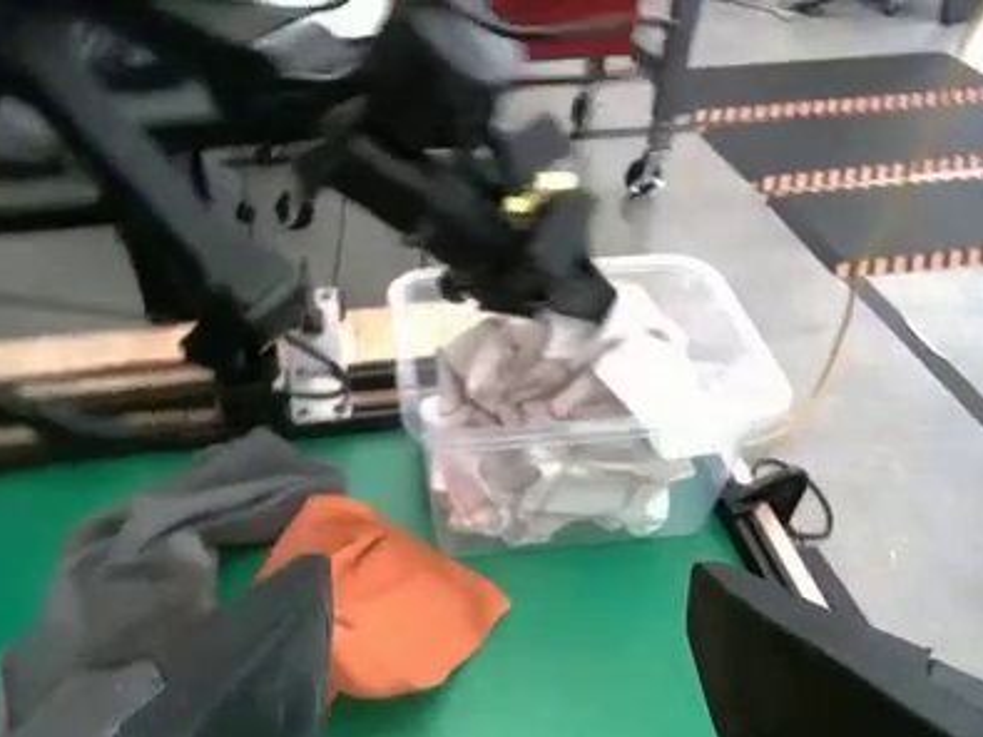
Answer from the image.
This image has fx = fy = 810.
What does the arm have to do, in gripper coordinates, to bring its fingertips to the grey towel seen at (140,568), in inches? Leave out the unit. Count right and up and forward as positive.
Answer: [-7.5, -6.9, 12.8]
